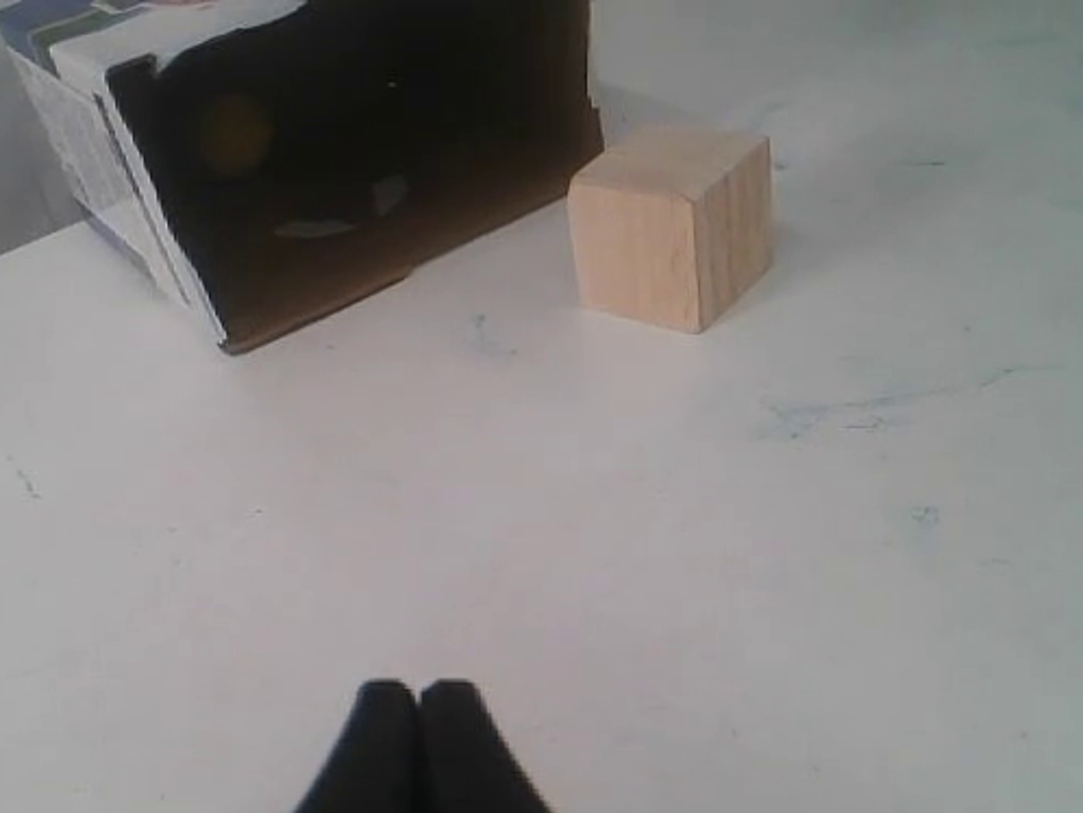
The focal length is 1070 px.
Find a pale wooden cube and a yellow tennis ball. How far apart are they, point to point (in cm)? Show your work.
Pale wooden cube: at (673, 205), depth ≈ 41.0 cm
Yellow tennis ball: at (238, 124), depth ≈ 46.2 cm
Gap in the image plane ≈ 18.0 cm
Depth gap = 46.2 - 41.0 = 5.2 cm
Distance = sqrt(gap in the image plane^2 + depth gap^2) = sqrt(18.0^2 + 5.2^2) = 18.7 cm
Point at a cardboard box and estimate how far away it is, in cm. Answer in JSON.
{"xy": [281, 153], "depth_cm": 49.9}
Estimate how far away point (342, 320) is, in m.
0.511
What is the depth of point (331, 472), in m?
0.413
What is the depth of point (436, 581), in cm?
35.0
